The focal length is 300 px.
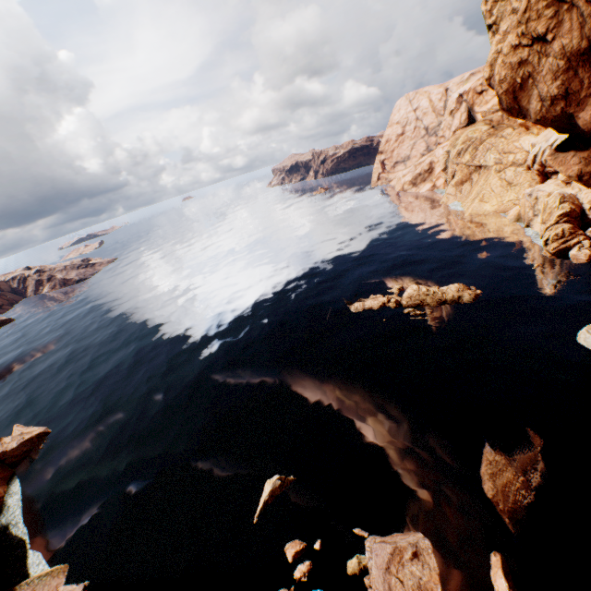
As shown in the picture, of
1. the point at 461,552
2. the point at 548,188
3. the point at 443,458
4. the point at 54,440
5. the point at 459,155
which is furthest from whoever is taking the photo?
the point at 459,155

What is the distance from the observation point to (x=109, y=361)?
2136 inches

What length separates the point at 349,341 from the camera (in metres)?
39.7

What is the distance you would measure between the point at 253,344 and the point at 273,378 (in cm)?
915

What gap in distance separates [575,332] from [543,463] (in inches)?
644

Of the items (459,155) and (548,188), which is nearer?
(548,188)

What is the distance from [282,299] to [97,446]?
34.2 metres

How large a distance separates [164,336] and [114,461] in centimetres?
2602

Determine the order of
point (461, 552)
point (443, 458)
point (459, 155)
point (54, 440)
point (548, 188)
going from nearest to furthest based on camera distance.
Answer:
point (461, 552) < point (443, 458) < point (54, 440) < point (548, 188) < point (459, 155)

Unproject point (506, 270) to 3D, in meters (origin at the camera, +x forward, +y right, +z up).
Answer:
(43.38, 30.97, 3.73)

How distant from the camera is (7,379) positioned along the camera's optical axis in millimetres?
59812

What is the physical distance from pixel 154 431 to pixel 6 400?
38.6 m

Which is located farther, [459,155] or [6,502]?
[459,155]

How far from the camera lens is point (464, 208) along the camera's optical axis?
227 feet

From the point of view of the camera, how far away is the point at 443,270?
48.5m

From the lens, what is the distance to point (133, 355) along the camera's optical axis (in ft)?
176

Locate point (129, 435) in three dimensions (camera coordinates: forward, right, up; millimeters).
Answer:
(36156, -20281, -17118)

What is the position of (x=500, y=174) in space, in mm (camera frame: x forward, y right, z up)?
(63250, 43781, 25992)

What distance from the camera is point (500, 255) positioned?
47.3m

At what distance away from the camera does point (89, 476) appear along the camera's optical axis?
1281 inches

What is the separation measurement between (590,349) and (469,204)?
159 feet

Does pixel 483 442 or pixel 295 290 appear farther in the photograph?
pixel 295 290

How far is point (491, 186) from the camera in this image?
6359 cm
